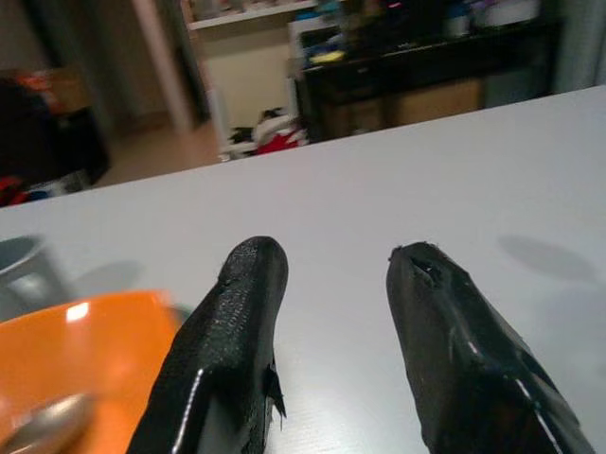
Query: Which one is closer to the lens, the surface at <390, 269> or the surface at <45, 414>, in this image?
Result: the surface at <390, 269>
Query: Which is farther out, the surface at <452, 322> or the surface at <104, 317>?
Result: the surface at <104, 317>
Query: Who is nearer to the camera, the surface at <37, 314> or the surface at <453, 330>?
Result: the surface at <453, 330>
Query: Say the depth of the surface at <413, 363>. Report lengths in millimeters.
Result: 80 mm
Query: Distance of the surface at <390, 269> relative to the surface at <453, 330> in millimeters?
Result: 40 mm
